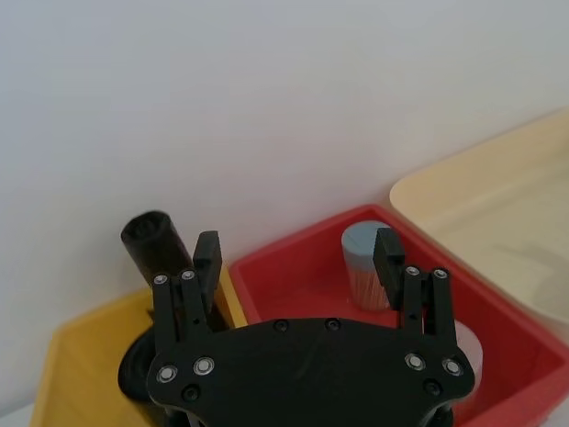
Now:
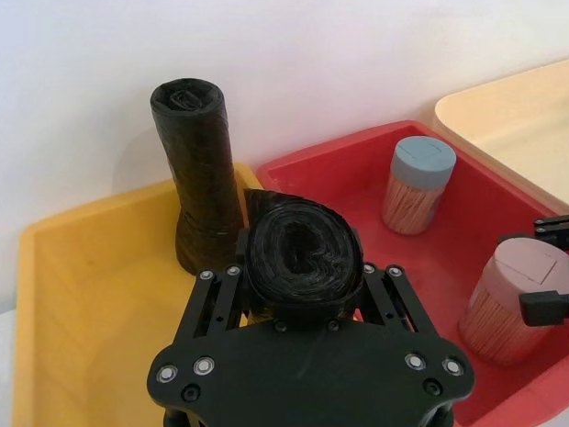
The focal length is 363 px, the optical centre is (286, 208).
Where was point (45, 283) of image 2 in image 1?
[62, 373]
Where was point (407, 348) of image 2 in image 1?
on the gripper
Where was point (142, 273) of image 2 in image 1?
hidden
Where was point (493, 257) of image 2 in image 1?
hidden
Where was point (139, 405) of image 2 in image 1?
out of view
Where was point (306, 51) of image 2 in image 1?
[254, 170]
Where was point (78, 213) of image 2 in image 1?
[92, 314]
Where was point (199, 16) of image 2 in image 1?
[158, 165]
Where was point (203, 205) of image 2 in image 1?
hidden
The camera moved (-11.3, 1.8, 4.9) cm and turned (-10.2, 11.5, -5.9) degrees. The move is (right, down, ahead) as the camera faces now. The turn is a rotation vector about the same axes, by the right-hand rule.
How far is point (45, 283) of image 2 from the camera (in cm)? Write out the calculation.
Same point in image 1: (62, 373)
Lens distortion: small
Without the rotation = (62, 373) rotated by (10.2, -11.5, 5.9) degrees = (-50, 291)
Disparity in x = -50 - 45 = -95 px
Pixels from centre = -50 - 286 = -336 px
Depth = (focal length * move right - pixels from centre * move ahead) / disparity = (363 * (-11.3) - (-336) * 4.9) / (-95) = (-4101.9 - (-1646.4)) / (-95) = -2455.5 / (-95) = 25.8 cm
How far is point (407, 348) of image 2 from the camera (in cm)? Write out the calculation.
Same point in image 1: it moves with the camera, so can't triangulate
Depth by eye ≈ 11.9 cm
